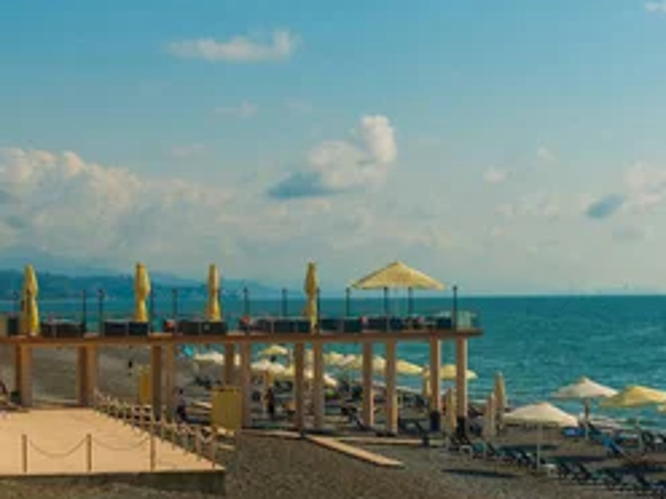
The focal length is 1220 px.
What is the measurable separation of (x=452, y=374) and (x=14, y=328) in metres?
15.3

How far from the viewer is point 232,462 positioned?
26935mm

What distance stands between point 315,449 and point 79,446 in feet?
36.6

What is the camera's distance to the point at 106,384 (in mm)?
59759

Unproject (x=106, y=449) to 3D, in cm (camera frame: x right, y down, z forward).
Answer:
(-410, 361, 2186)

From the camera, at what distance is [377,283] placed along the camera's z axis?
124 feet

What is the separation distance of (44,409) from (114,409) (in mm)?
2047

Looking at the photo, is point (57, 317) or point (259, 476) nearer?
point (259, 476)

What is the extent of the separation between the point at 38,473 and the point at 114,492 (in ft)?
3.85

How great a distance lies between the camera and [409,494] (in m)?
24.1

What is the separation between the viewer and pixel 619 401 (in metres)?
35.7

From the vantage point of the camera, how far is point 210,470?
790 inches

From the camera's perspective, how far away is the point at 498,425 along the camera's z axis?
34134 mm

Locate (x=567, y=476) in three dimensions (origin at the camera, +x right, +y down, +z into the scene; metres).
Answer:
(5.48, 5.30, 28.61)

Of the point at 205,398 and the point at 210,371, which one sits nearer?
the point at 205,398

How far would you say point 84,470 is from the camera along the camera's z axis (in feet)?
62.1

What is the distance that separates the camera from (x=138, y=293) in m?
35.3

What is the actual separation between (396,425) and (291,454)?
7331 millimetres

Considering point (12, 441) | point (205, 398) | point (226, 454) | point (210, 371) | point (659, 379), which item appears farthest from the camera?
point (659, 379)

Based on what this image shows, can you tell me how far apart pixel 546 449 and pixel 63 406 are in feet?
44.9

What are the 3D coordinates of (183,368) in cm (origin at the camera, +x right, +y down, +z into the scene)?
(-884, 708, 7206)

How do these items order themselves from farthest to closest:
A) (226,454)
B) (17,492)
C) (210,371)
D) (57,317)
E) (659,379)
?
(659,379) > (210,371) > (57,317) > (226,454) > (17,492)

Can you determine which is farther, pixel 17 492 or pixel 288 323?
pixel 288 323
